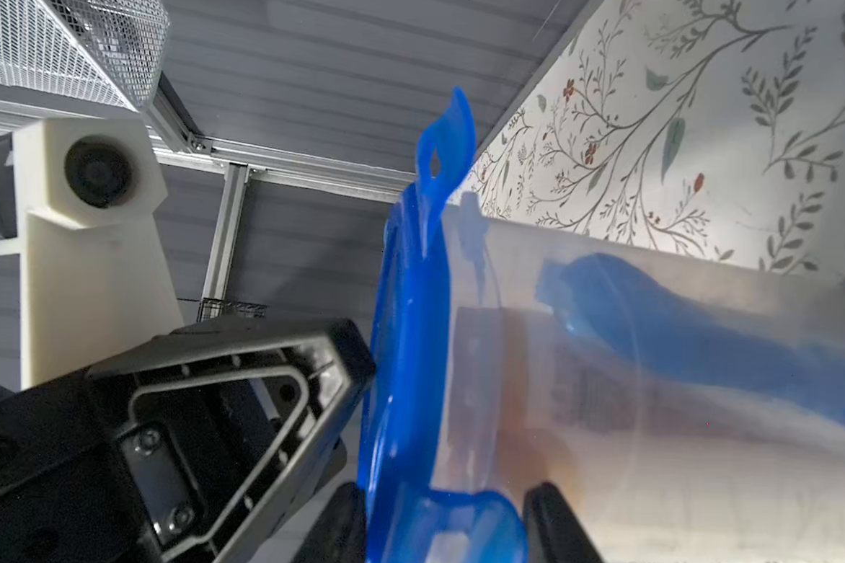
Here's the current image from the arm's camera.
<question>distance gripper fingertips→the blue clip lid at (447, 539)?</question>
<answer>0.6 centimetres.</answer>
